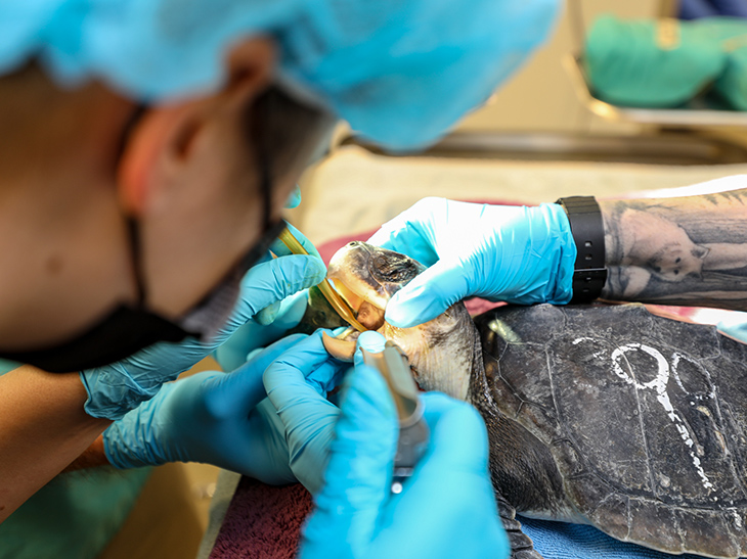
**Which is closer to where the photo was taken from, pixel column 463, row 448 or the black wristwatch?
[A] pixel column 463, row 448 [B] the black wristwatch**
A

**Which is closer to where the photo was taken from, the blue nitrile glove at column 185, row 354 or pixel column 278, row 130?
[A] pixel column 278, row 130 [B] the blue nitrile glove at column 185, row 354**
A

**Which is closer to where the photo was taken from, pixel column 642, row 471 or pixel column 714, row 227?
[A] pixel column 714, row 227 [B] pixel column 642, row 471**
B

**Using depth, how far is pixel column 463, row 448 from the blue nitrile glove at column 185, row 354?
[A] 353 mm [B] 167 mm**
B

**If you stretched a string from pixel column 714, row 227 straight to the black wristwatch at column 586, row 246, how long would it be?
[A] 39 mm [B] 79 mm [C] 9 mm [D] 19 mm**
B

